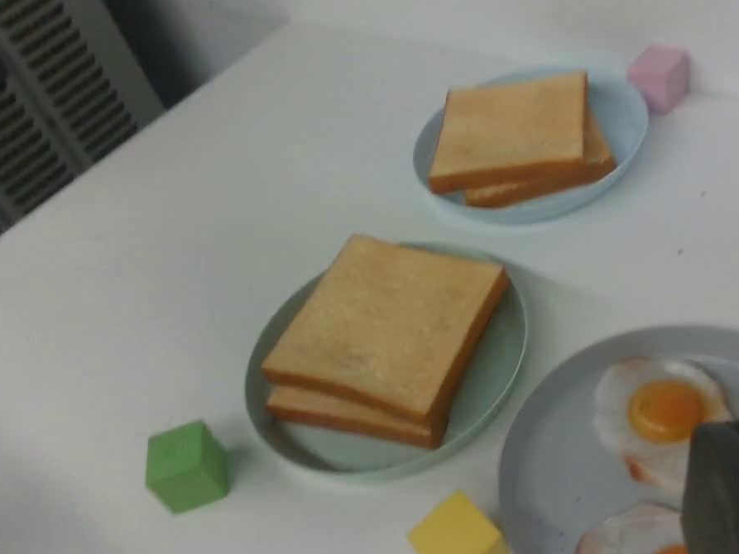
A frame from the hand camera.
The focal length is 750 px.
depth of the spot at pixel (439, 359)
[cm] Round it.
43 centimetres.
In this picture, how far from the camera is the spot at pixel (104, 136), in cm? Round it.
114 centimetres.
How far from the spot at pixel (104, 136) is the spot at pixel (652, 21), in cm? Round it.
83 centimetres.
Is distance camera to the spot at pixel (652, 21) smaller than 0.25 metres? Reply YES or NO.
NO.
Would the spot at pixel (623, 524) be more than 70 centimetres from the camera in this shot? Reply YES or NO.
NO.
